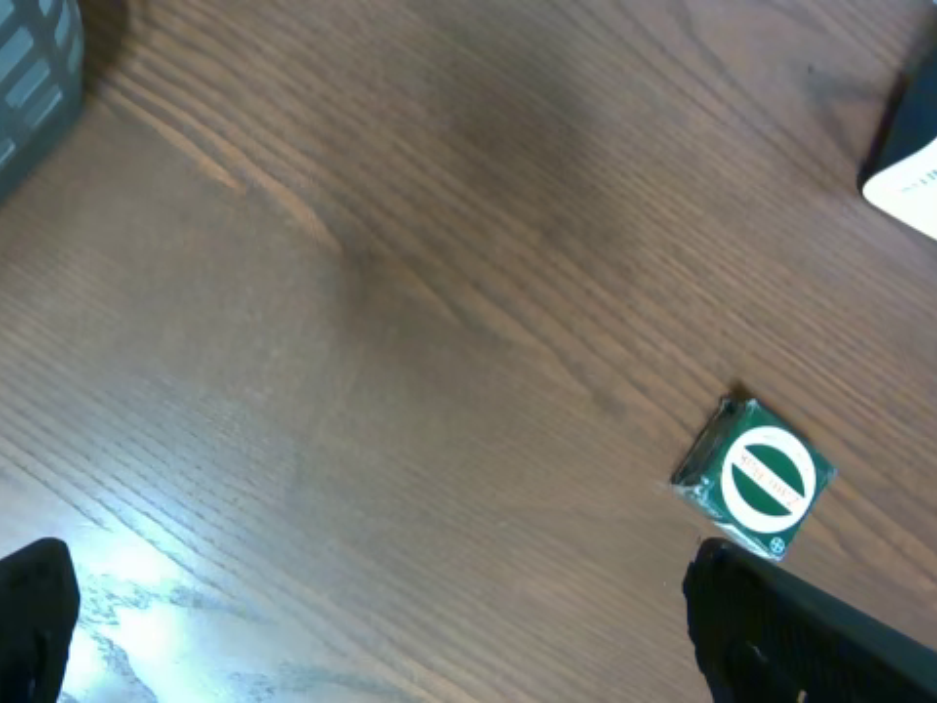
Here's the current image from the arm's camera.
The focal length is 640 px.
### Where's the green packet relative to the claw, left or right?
right

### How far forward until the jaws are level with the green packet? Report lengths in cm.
20.8

